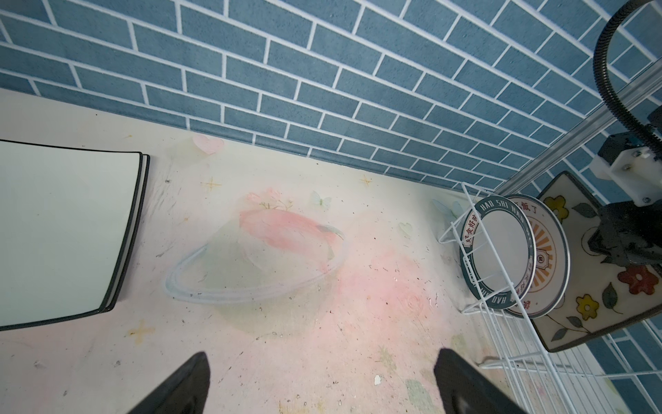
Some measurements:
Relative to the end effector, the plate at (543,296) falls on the right.
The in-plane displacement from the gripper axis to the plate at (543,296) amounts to 34 cm right and 16 cm down.
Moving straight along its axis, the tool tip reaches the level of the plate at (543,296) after 21 cm.
